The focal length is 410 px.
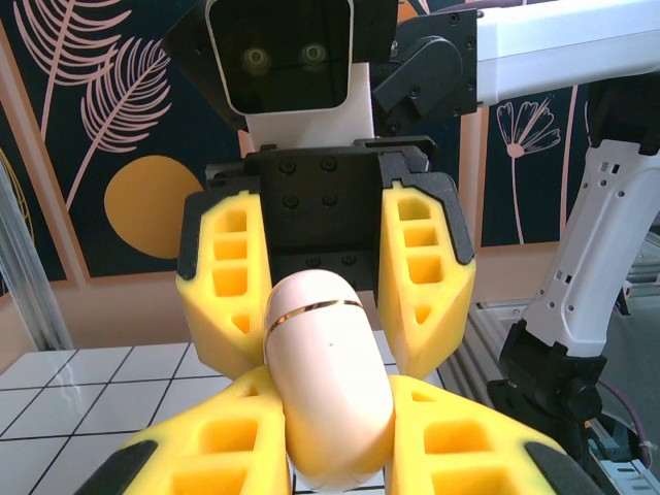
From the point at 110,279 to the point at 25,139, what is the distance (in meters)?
0.263

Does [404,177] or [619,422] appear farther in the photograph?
[619,422]

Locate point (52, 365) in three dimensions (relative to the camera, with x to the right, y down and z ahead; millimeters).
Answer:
(-463, 194, 677)

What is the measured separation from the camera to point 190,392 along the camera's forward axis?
59.3 centimetres

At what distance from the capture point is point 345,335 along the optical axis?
7.7cm

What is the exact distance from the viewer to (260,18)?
0.387 ft

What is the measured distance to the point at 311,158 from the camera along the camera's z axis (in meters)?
0.158

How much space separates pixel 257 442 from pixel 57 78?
73.1 cm

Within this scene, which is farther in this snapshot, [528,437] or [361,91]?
[361,91]

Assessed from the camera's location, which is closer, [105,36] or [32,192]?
[105,36]

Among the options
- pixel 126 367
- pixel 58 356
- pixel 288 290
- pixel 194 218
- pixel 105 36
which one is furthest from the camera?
pixel 58 356

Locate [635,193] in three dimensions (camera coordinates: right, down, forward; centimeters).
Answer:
(25.4, -4.7, 33.4)

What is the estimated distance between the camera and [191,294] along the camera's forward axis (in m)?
0.117

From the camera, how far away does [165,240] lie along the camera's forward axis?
71.1 centimetres

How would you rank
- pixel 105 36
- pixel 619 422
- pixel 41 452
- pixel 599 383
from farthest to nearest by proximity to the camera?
pixel 105 36 → pixel 599 383 → pixel 41 452 → pixel 619 422

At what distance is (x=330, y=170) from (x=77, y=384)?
653 mm

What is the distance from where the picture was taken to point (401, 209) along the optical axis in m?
0.142

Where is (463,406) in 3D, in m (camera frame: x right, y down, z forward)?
(0.025, 0.029, 0.074)

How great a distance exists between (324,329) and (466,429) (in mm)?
30

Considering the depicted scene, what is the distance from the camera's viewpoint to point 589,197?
0.364 metres

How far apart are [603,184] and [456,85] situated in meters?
0.219

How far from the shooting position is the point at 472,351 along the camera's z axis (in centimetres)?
63.1

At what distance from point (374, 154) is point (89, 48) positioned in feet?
2.053
